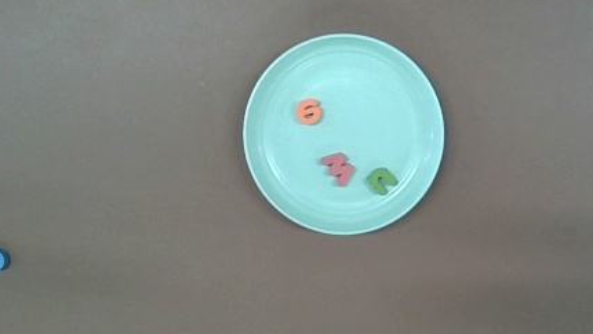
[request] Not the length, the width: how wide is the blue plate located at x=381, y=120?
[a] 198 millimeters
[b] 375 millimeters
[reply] [a] 198 millimeters
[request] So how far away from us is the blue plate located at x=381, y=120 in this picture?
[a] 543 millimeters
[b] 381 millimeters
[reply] [a] 543 millimeters
